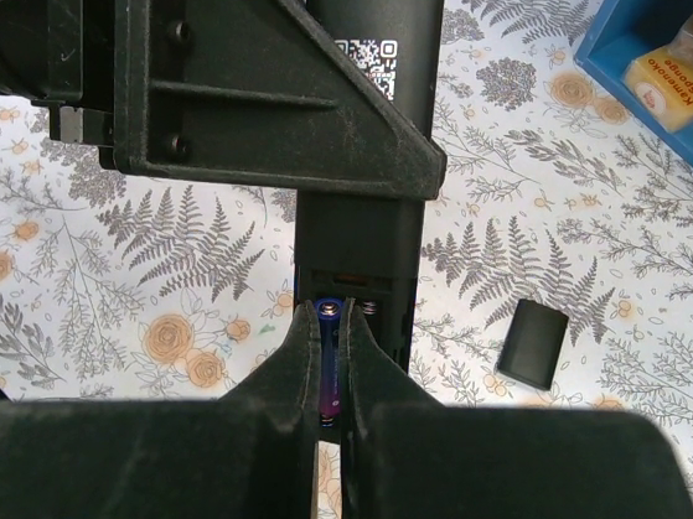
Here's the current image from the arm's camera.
From the lens, the spot at (317, 206) is about 14.7 cm away.
Looking at the spot at (201, 27) and the black battery cover @ (531, 343), what sits nearer the lens is the spot at (201, 27).
The distance between the lens and the spot at (288, 30) is 12.8 cm.
Between the spot at (317, 206) and the black battery cover @ (531, 343), the distance is 27.8 cm.
